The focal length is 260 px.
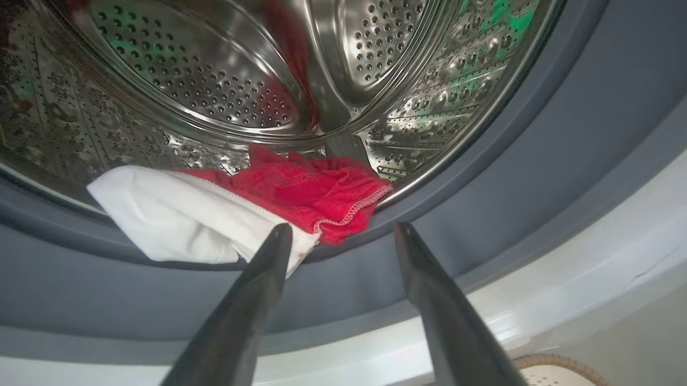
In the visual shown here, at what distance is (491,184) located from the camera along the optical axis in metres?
0.135

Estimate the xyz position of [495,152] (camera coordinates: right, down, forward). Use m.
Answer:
(0.080, -0.019, 0.136)

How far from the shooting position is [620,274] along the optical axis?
0.142 metres

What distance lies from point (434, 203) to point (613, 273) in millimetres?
109

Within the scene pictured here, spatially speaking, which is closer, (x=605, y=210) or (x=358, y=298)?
(x=605, y=210)

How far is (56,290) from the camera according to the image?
0.441 feet

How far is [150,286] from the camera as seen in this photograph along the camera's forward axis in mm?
164

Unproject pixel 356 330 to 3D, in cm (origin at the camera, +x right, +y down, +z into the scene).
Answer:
(0.8, 8.4, 15.3)

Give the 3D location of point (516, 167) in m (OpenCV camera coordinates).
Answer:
(0.083, -0.010, 0.123)

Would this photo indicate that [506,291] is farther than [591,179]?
Yes

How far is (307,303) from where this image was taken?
0.170m

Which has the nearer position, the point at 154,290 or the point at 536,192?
the point at 536,192

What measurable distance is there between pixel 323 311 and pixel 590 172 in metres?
0.152

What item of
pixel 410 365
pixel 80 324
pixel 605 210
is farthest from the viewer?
pixel 410 365

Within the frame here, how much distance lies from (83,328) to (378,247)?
17.6 centimetres

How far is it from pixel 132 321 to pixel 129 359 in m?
0.020

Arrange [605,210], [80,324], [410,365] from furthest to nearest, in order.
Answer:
[410,365], [80,324], [605,210]

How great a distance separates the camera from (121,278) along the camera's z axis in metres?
0.160

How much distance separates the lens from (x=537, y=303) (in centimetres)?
17.1

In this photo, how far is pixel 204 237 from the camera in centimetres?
15.8

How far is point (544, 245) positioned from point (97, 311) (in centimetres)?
23.3

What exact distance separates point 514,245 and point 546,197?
2.6 centimetres

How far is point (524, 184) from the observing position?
0.118 metres
